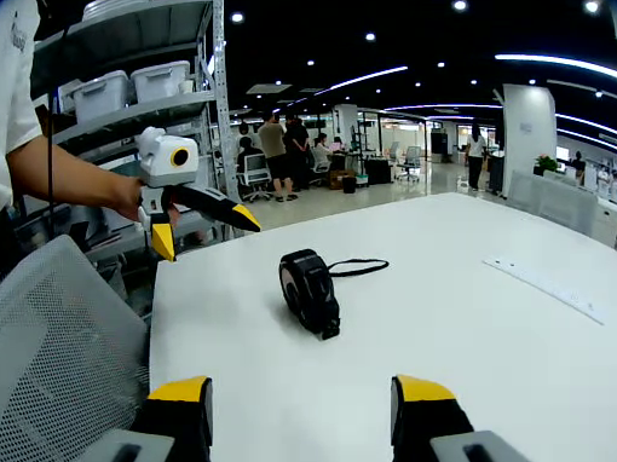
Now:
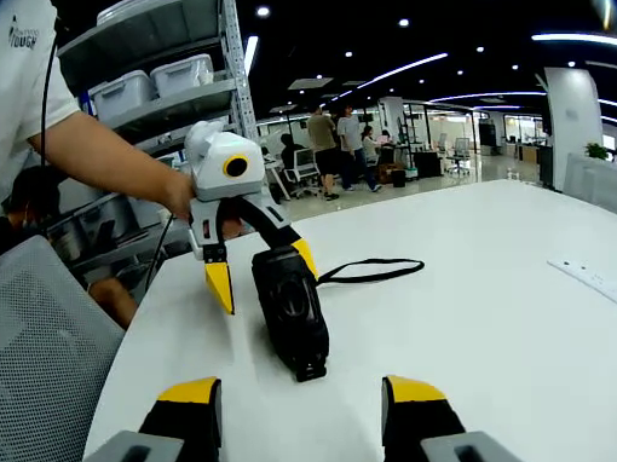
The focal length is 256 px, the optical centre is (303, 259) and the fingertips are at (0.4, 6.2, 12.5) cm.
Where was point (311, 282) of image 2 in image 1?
[328, 273]
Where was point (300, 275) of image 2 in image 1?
[323, 268]
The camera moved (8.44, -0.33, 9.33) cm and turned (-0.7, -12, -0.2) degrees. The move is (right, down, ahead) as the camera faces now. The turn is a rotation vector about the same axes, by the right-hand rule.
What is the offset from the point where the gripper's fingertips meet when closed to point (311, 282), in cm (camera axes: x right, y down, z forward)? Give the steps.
Match in image 1: (328, 273)
Lens distortion: small
Corrected for the turn = (328, 273) rotated by (0.7, 12, 0.2) degrees = (384, 271)
Parallax in x = 384 − 311 = 73 px
Pixels from centre = 384 − 303 = 81 px
Depth = (focal length × move right − pixels from centre × move ahead) ÷ parallax = (256 × 8.44 − 81 × 9.33) ÷ 73 = (2160.64 − 755.73) ÷ 73 = 1404.91 ÷ 73 = 19.2 cm
Right of the camera = (x − centre x) × depth ÷ focal length = (311 − 303) × 19.2 ÷ 256 = 0.6 cm
Down from the camera = (y − centre y) × depth ÷ focal length = (282 − 259) × 19.2 ÷ 256 = 1.7 cm
Offset = (right, down, depth) − fingertips = (0.6, 1.7, 19.2) − (0.4, 6.2, 12.5) = (0.2, -4.5, 6.7) cm
Between the fingers? no
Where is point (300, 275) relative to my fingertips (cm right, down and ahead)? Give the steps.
Match in image 1: (323, 268)
Lens distortion: small
Corrected for the turn = (323, 268) rotated by (0.7, 12, 0.2) degrees = (379, 265)
Parallax in x = 379 − 300 = 79 px
Pixels from centre = 379 − 303 = 76 px
Depth = (focal length × move right − pixels from centre × move ahead) ÷ parallax = (256 × 8.44 − 76 × 9.33) ÷ 79 = (2160.64 − 709.08) ÷ 79 = 1451.56 ÷ 79 = 18.4 cm
Right of the camera = (x − centre x) × depth ÷ focal length = (300 − 303) × 18.4 ÷ 256 = -0.2 cm
Down from the camera = (y − centre y) × depth ÷ focal length = (275 − 259) × 18.4 ÷ 256 = 1.1 cm
Offset = (right, down, depth) − fingertips = (-0.2, 1.1, 18.4) − (0.4, 6.2, 12.5) = (-0.6, -5.1, 5.9) cm
Between the fingers? no
